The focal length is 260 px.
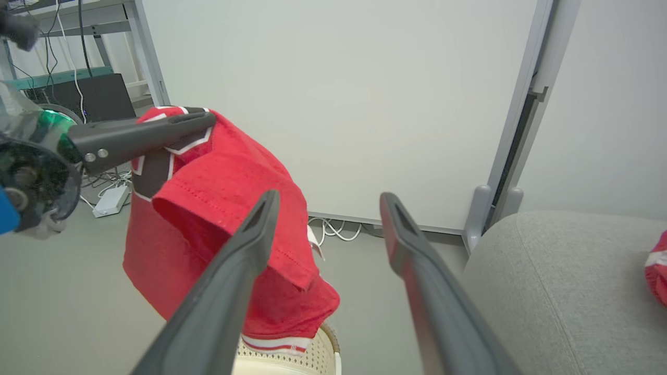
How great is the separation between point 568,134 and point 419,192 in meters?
0.37

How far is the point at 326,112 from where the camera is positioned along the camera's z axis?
68.4 cm

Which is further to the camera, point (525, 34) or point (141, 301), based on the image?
point (141, 301)

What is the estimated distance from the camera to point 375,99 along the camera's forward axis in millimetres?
636

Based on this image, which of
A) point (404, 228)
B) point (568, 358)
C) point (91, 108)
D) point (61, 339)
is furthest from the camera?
point (91, 108)

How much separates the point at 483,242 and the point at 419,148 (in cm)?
30.3

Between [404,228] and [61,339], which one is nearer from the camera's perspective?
[404,228]

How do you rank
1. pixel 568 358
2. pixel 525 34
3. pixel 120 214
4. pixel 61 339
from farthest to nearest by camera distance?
pixel 120 214
pixel 61 339
pixel 525 34
pixel 568 358

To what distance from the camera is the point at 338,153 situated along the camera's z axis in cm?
73.4

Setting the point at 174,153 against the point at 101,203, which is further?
the point at 101,203

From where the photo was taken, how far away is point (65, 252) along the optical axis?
2.744ft

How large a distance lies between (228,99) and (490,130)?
2.311 feet

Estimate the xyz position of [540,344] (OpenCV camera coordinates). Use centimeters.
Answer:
(21.8, 16.7, 25.2)

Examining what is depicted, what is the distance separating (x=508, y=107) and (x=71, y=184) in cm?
72.5

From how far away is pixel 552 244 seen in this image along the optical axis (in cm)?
33.6

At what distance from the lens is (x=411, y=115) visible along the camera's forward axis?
63.4 cm

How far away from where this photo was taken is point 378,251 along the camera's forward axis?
804mm

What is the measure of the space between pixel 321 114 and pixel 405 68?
0.781ft

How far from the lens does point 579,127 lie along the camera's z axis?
552 millimetres

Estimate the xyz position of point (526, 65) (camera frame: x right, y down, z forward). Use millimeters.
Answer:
(415, -255, 525)

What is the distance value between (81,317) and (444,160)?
3.412 ft

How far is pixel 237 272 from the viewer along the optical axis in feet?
0.23

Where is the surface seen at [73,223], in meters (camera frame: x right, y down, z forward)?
(-1.041, 0.158, 0.982)
